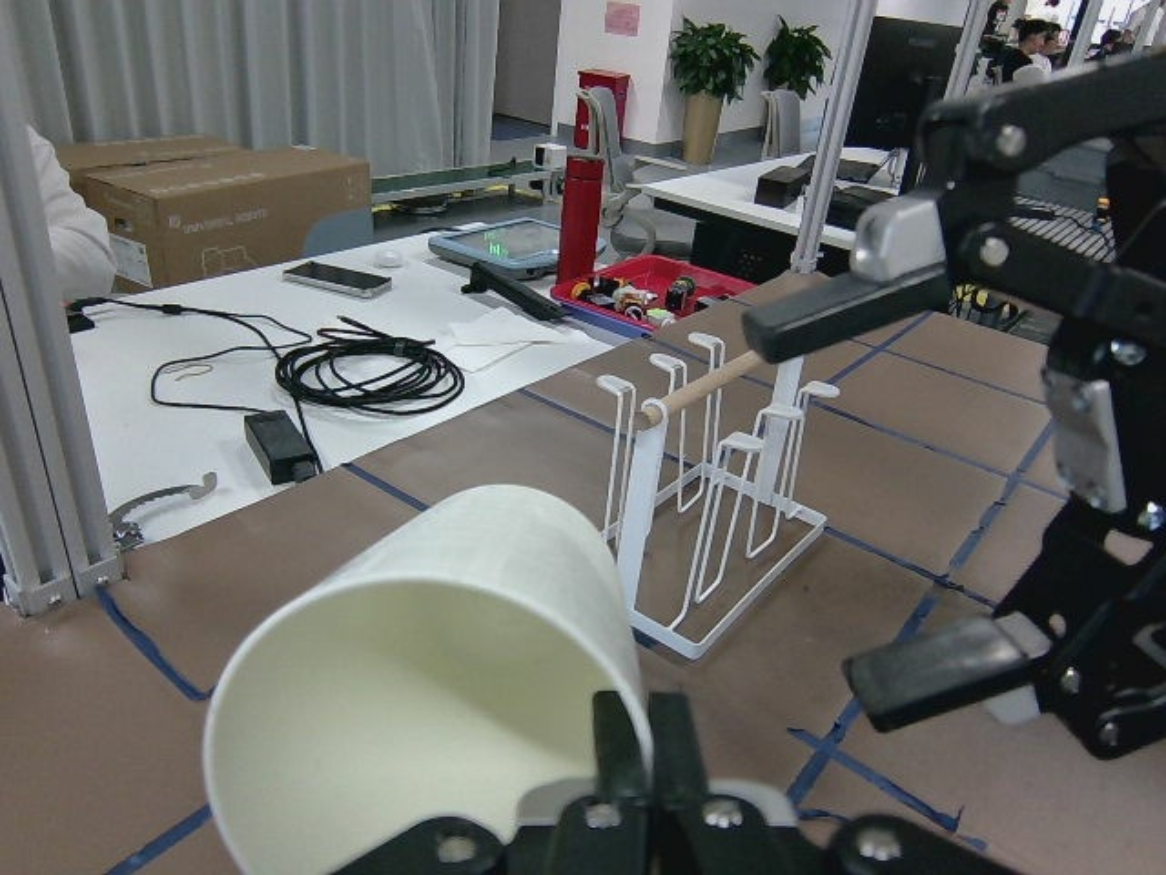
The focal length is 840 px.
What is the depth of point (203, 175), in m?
2.873
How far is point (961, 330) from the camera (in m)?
1.274
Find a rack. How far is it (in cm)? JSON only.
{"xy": [642, 502], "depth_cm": 57.5}
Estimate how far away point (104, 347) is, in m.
1.095
